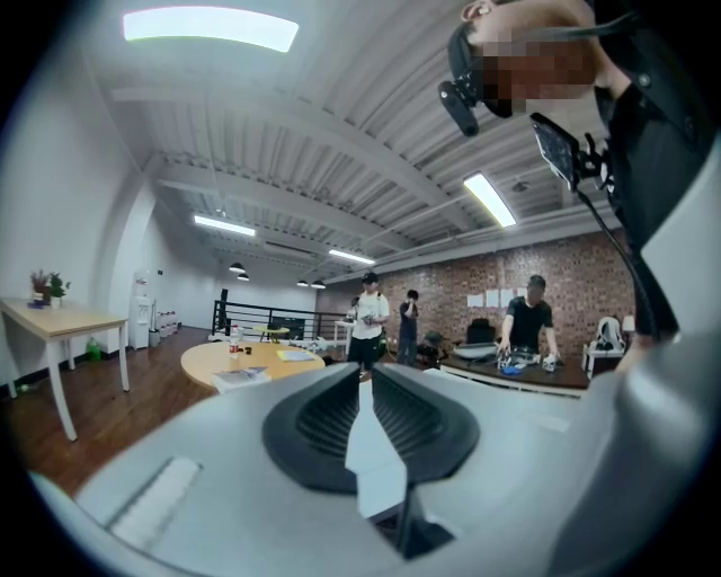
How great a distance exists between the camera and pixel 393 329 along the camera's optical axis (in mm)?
4227

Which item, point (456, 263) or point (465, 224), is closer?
point (465, 224)

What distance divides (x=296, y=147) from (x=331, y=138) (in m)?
0.660

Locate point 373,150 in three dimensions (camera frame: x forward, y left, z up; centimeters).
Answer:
(144.3, -12.1, 131.0)

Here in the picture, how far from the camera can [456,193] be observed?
2.120 metres

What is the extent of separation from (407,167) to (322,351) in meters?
4.139

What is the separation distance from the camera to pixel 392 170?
5.246 feet

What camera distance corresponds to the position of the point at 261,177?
6.790 feet

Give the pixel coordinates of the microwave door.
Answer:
(377, 461)

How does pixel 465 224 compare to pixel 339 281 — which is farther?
pixel 339 281

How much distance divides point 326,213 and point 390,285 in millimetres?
2675

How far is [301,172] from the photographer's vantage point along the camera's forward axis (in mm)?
2029

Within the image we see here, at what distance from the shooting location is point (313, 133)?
118.6cm

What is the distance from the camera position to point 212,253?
4.013 meters

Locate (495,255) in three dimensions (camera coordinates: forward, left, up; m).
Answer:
(2.511, -2.332, 0.472)

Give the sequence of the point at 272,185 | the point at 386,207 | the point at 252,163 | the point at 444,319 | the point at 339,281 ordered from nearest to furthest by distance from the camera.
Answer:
the point at 252,163
the point at 272,185
the point at 386,207
the point at 444,319
the point at 339,281

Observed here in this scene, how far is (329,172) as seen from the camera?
2.030 metres

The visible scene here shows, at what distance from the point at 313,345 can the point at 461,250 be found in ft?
12.594
